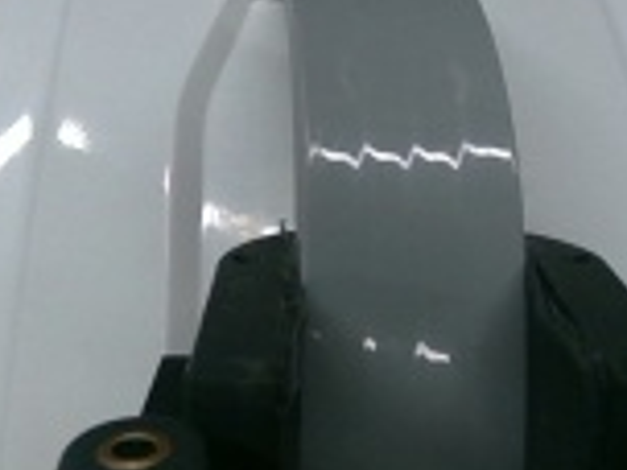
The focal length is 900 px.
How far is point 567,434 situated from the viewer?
80 millimetres

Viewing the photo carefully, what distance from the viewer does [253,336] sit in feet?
0.265

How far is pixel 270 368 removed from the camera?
0.075m

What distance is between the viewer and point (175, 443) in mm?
71

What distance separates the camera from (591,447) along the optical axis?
0.075 m

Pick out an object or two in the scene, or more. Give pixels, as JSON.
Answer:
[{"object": "grey handle", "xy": [406, 249]}, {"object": "white lid", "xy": [51, 142]}]

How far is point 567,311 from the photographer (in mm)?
85
